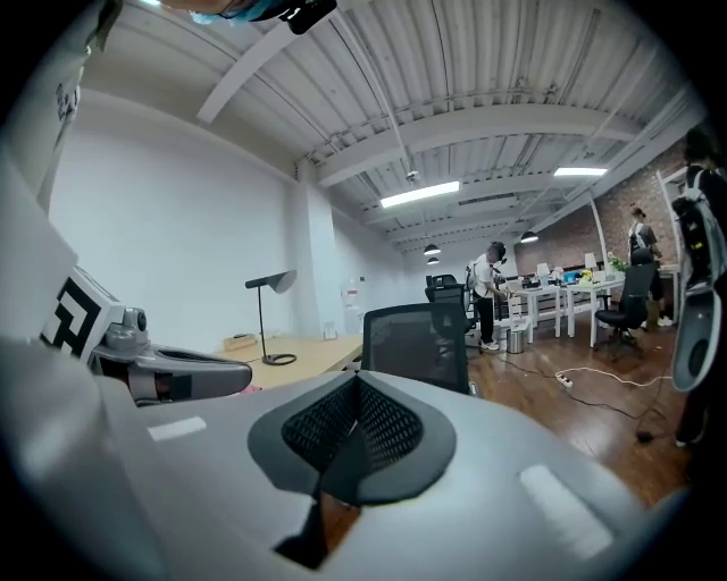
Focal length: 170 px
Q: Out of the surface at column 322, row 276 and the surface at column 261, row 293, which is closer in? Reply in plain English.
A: Closer: the surface at column 261, row 293
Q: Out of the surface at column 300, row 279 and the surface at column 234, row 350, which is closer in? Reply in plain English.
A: Closer: the surface at column 234, row 350
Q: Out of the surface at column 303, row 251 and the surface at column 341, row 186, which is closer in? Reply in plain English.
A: Closer: the surface at column 303, row 251
